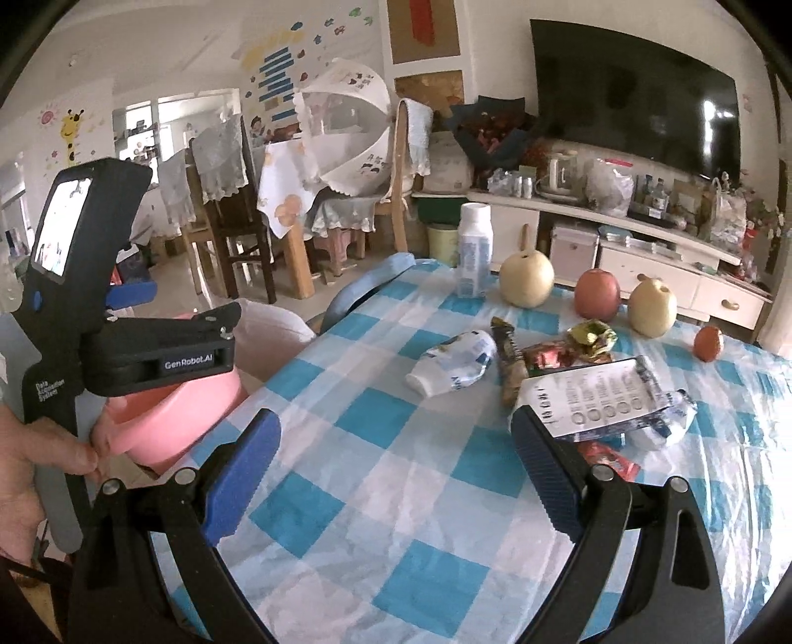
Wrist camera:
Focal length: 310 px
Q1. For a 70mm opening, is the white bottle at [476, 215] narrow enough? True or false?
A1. True.

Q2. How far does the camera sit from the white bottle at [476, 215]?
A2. Maybe 37.2cm.

